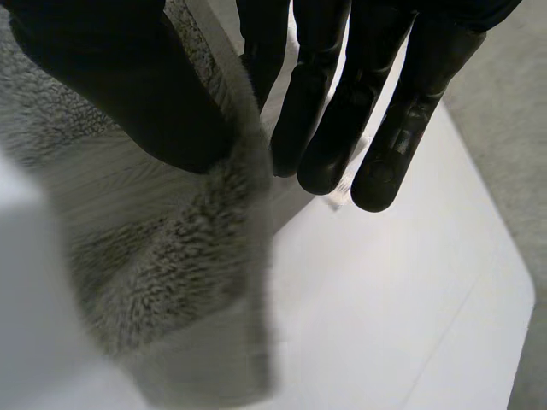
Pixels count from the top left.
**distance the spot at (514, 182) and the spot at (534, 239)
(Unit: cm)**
It comes to 10.6 centimetres.

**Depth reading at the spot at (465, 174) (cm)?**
It's roughly 55.3 centimetres from the lens.

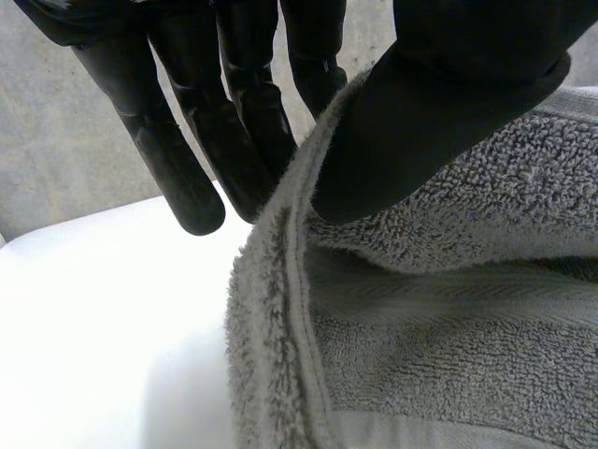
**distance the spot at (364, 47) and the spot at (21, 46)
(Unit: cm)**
It comes to 54.4 centimetres.

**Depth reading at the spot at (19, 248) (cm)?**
It's roughly 55.1 centimetres from the lens.

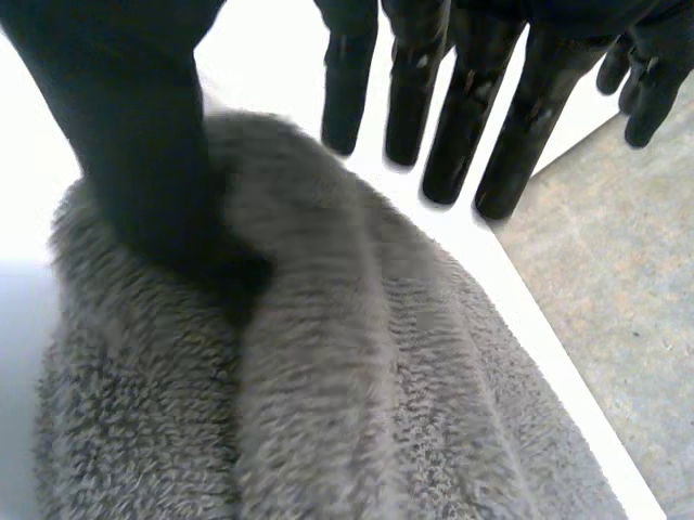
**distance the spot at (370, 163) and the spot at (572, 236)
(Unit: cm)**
It comes to 44.0 centimetres.

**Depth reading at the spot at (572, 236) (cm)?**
It's roughly 75.4 centimetres from the lens.

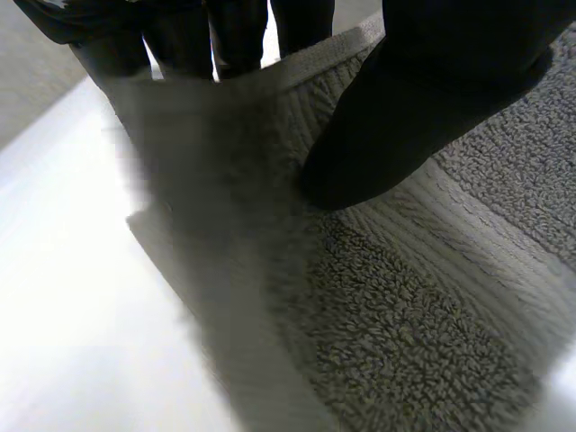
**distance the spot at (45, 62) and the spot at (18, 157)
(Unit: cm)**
It comes to 18.9 centimetres.

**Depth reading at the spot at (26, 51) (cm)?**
It's roughly 55.4 centimetres from the lens.

